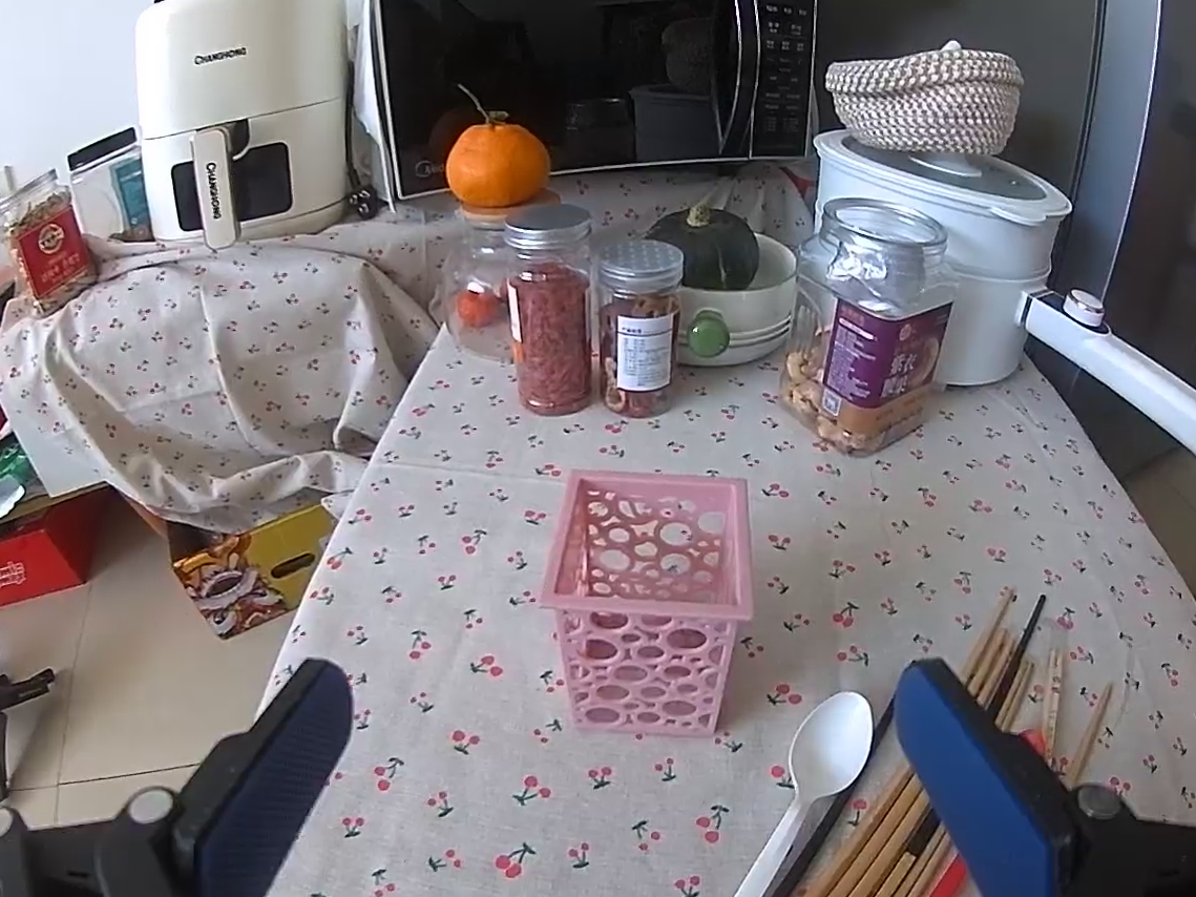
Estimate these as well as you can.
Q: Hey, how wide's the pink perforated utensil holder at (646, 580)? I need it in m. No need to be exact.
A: 0.07 metres
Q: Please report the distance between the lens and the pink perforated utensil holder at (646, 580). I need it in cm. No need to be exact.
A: 31 centimetres
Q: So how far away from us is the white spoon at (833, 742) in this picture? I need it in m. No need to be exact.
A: 0.27 metres
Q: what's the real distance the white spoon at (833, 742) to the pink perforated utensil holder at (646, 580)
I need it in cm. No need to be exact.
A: 12 centimetres
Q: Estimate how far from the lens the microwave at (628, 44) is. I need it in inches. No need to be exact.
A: 20 inches
